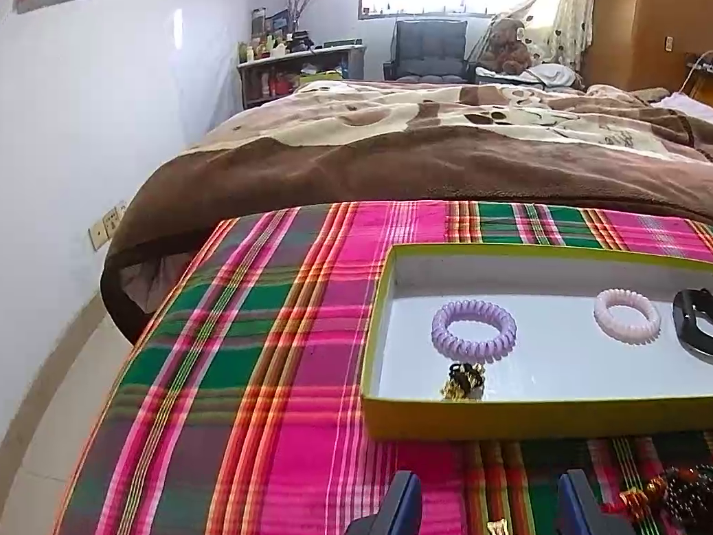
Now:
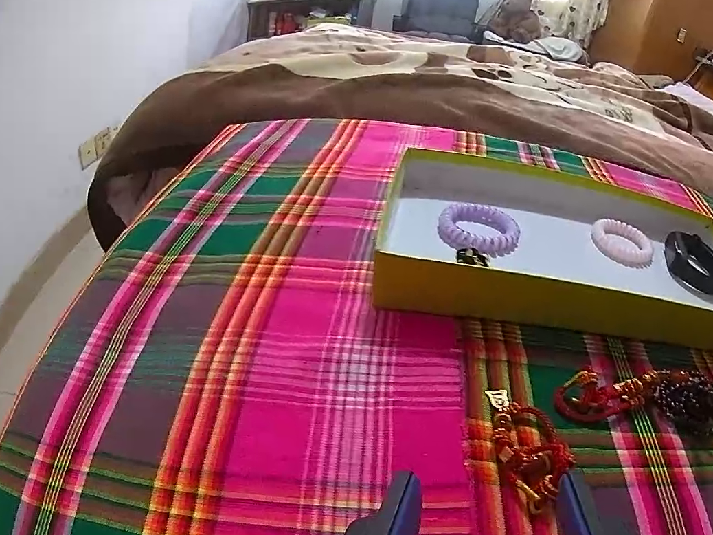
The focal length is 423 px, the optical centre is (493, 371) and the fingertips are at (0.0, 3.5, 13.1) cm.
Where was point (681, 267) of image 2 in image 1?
[690, 333]
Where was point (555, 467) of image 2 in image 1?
out of view
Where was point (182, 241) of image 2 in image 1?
[184, 372]
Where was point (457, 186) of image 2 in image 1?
[450, 277]
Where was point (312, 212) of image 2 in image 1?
[306, 329]
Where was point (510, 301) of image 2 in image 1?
[508, 425]
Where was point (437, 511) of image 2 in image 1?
out of view
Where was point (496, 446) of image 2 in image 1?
out of view
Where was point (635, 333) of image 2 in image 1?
[643, 430]
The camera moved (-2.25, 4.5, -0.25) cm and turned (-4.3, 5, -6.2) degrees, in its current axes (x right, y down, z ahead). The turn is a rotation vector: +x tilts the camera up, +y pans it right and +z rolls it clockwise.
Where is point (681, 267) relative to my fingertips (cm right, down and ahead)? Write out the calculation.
Same point in image 1: (690, 333)
Lens distortion: too large to triangulate
Depth by eye ~ 29.0 cm
Right of the camera ~ 14.2 cm
Down from the camera ~ -7.9 cm
From the fingertips = (right, down, depth) - fingertips = (14.2, -7.9, 29.0) - (0.0, 3.5, 13.1) = (14.2, -11.4, 15.9) cm
Between the fingers? no
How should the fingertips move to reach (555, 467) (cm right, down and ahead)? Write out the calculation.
Same point in image 1: out of view, so can't triangulate
Depth by eye ~ 16.2 cm
Right of the camera = (x - centre x) * depth / focal length = (555 - 493) * 16.2 / 423 = 2.4 cm
Down from the camera = (y - centre y) * depth / focal length = (467 - 371) * 16.2 / 423 = 3.7 cm
From the fingertips = (right, down, depth) - fingertips = (2.4, 3.7, 16.2) - (0.0, 3.5, 13.1) = (2.4, 0.2, 3.1) cm
Between the fingers? no
